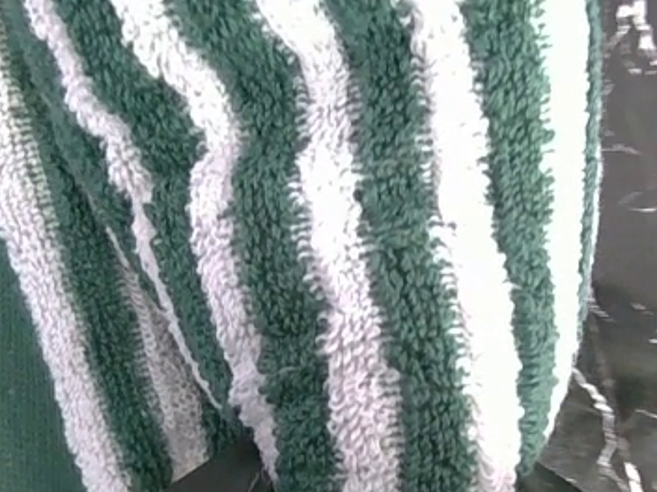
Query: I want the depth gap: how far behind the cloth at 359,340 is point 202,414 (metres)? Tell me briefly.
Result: The gap is 0.030 metres.
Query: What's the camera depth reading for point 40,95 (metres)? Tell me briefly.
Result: Its depth is about 0.113 metres.
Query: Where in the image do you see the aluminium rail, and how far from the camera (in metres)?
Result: I can't spot any aluminium rail.
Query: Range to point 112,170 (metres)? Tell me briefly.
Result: About 0.103 metres.
